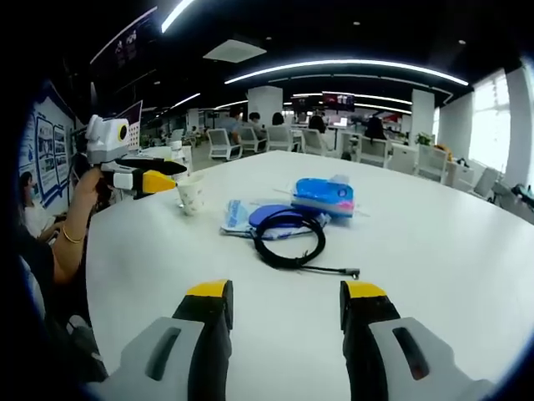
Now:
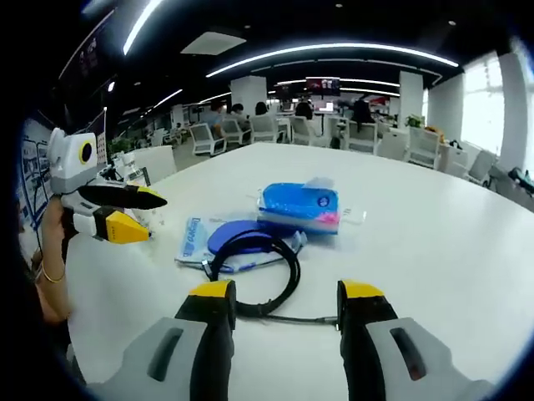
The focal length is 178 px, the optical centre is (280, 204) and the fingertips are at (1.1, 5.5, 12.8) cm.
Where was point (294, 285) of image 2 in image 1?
[322, 247]
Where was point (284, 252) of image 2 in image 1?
[313, 226]
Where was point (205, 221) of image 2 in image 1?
[244, 204]
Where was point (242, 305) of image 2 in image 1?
[282, 259]
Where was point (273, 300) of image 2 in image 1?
[307, 256]
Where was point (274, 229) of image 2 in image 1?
[304, 210]
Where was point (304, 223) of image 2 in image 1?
[327, 207]
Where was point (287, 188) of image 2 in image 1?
[314, 182]
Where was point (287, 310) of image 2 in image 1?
[316, 265]
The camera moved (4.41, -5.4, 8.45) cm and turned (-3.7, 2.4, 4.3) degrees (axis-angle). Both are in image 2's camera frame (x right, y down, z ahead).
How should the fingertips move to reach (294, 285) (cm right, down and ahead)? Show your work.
Same point in image 1: (322, 247)
Lens distortion: too large to triangulate
Depth ≈ 20.5 cm
Right of the camera ≈ 1.7 cm
Down from the camera ≈ 10.1 cm
Offset = (right, down, depth) − fingertips = (1.7, 10.1, 20.5) − (1.1, 5.5, 12.8) = (0.6, 4.6, 7.7) cm
Between the fingers? no
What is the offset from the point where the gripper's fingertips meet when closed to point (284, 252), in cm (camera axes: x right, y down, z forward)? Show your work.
Same point in image 1: (313, 226)
Lens distortion: small
Corrected for the turn = (313, 226) rotated by (3.7, -2.4, -4.3) degrees = (306, 212)
Parallax in y = 212 − 252 = -40 px
Pixels from centre = 212 − 204 = 8 px
Depth = (focal length × move down − pixels from centre × move ahead) ÷ parallax = (178 × (-5.4) − 8 × 8.45) ÷ (-40) = (-961.2 − 67.6) ÷ (-40) = -1028.8 ÷ (-40) = 25.7 cm
Right of the camera ≈ 0.6 cm
Down from the camera ≈ 7.2 cm
Offset = (right, down, depth) − fingertips = (0.6, 7.2, 25.7) − (1.1, 5.5, 12.8) = (-0.5, 1.7, 12.9) cm
Between the fingers? no
